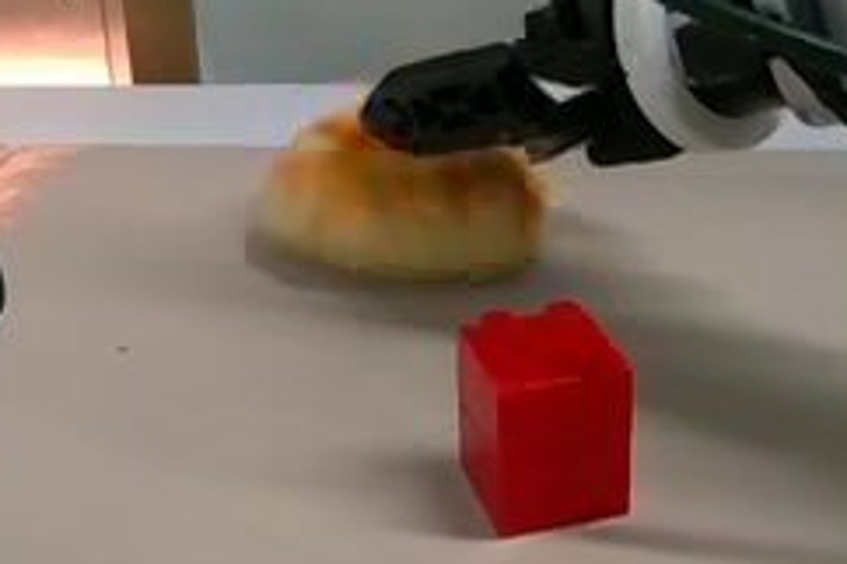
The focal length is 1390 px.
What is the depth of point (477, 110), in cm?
39.0
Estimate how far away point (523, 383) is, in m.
0.287
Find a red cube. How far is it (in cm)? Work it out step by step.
Pixel: (547, 415)
Edge pixels: (541, 310), (551, 530)
Apparent span = sqrt((551 - 541)^2 + (530 - 310)^2) = 220 px
Actual span ≈ 4.8 cm
Distance = focal length * actual span / apparent span = 1390 * 4.8 / 220 = 30.3 cm
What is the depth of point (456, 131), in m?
0.396
